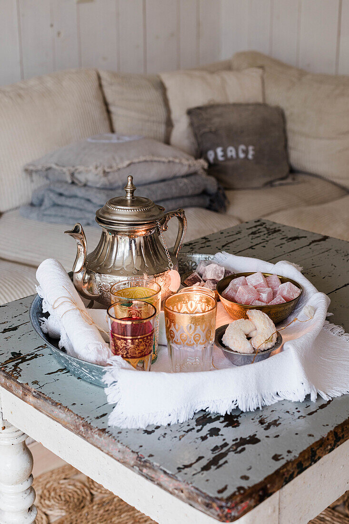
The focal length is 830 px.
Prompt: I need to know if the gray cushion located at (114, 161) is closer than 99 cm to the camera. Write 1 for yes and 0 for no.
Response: 0

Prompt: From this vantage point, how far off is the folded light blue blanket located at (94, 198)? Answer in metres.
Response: 2.201 m

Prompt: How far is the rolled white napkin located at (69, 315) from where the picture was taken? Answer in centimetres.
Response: 142.9 cm

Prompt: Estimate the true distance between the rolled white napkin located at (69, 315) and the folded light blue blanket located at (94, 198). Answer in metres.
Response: 0.815 m

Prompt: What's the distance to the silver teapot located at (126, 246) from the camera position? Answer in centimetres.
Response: 149.4 cm

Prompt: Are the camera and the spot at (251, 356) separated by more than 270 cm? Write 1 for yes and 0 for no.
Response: 0

